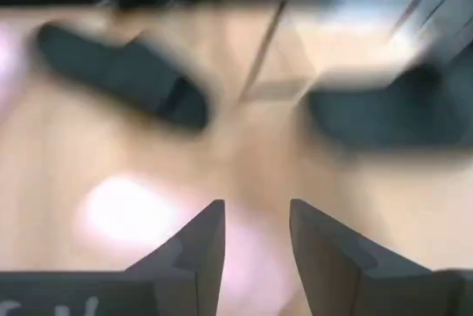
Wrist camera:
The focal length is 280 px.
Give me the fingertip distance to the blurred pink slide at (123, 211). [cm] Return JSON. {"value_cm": 27.8}
